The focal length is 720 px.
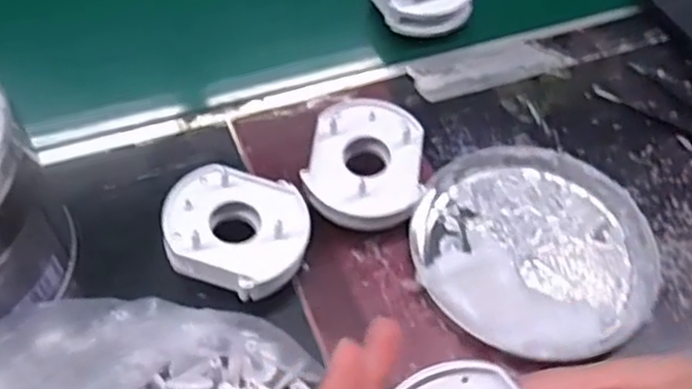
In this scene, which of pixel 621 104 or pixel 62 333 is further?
pixel 621 104

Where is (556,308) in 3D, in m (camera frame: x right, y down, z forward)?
(0.107, 0.058, 0.363)

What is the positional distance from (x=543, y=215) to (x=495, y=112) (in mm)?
82

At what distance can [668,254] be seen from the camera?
39.7cm

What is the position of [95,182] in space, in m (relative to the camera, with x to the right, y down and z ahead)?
(-0.143, -0.007, 0.409)

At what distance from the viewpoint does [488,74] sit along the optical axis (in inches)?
18.78

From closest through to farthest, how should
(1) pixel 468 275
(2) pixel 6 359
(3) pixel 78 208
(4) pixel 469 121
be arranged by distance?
1. (2) pixel 6 359
2. (1) pixel 468 275
3. (3) pixel 78 208
4. (4) pixel 469 121

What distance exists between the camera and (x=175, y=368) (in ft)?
1.091

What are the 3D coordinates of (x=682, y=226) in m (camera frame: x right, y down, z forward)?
(0.191, 0.018, 0.408)

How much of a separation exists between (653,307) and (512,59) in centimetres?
19.2

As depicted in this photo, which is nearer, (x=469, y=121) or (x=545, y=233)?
(x=545, y=233)

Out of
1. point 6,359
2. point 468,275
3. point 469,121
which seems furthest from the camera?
point 469,121

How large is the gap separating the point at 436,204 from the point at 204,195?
13.2cm

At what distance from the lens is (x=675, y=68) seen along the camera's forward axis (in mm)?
489

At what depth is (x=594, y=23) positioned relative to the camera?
506 mm

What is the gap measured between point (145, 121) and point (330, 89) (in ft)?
0.388

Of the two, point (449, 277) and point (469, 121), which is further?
point (469, 121)

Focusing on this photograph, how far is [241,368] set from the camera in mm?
343

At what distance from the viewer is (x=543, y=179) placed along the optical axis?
42.4cm

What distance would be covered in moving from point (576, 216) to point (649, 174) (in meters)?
0.059

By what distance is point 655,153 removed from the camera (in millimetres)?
441

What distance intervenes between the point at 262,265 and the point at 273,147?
0.102 meters

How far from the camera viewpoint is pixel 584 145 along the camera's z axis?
1.439 feet
